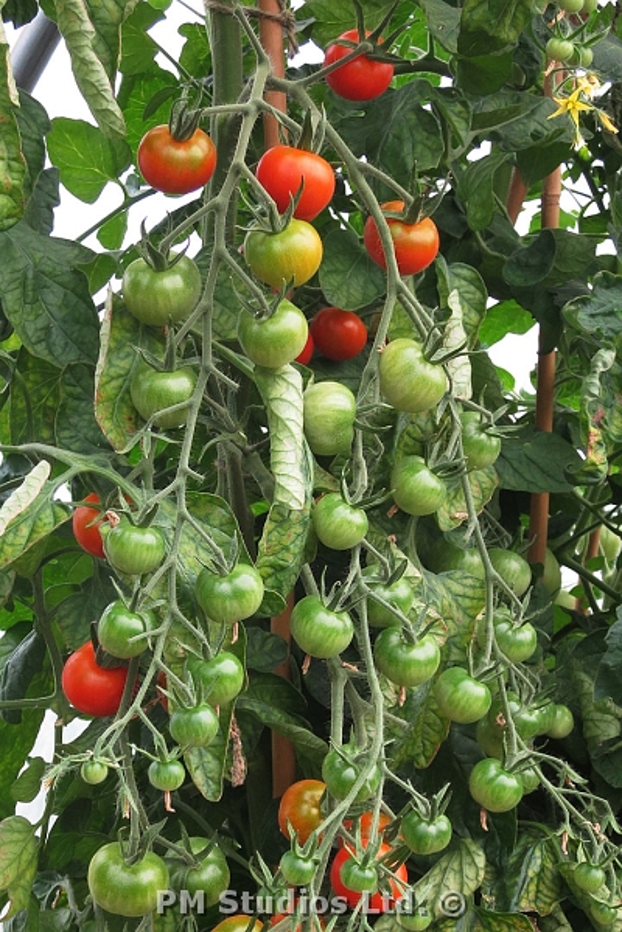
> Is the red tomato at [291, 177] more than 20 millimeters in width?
Yes.
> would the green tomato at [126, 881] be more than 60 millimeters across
No.
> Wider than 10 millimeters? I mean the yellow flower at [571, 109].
Yes.
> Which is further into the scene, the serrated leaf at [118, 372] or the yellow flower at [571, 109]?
yellow flower
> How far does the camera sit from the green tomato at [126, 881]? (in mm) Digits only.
822
